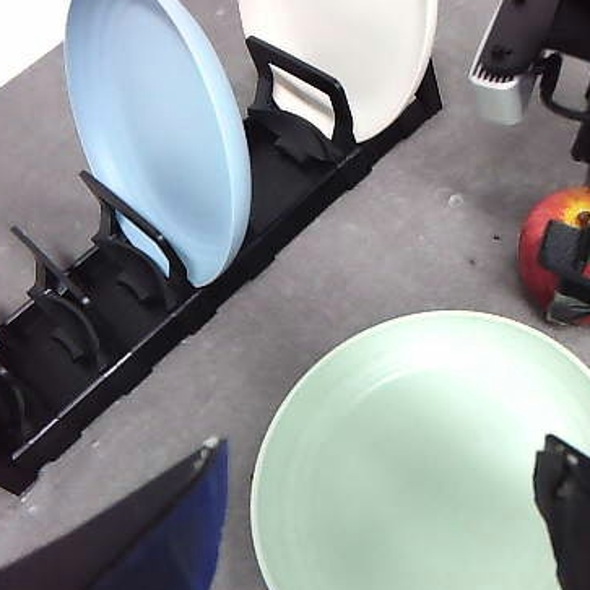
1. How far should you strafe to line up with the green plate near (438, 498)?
Right 2.9 cm.
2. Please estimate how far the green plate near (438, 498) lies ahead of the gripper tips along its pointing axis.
22.5 cm.
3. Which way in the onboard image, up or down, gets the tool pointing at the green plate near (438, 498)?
Down.
